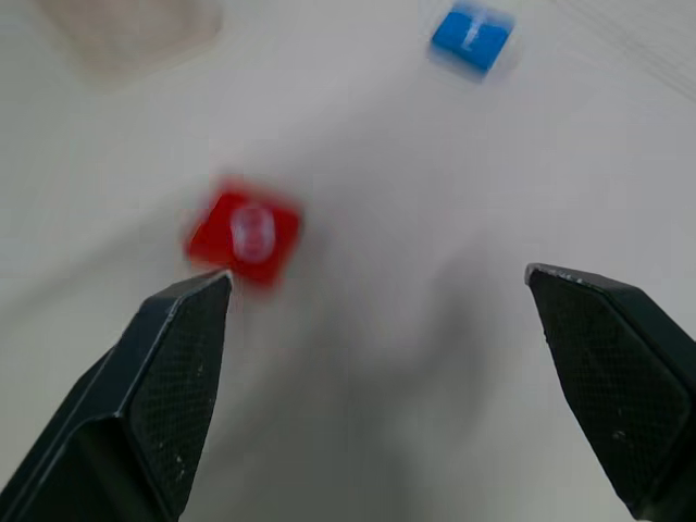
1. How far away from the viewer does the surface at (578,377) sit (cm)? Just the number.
8.2
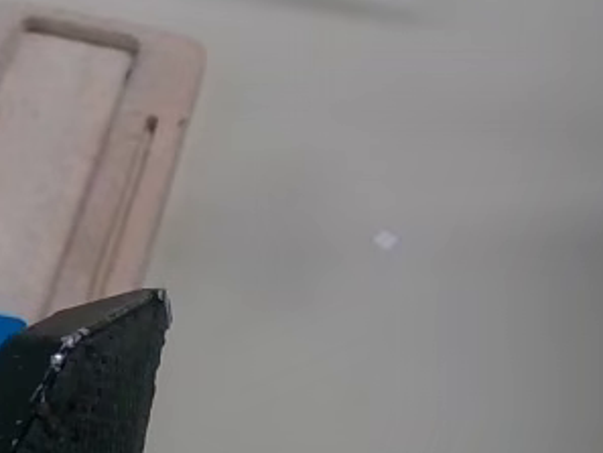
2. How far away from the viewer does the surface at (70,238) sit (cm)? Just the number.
19.0
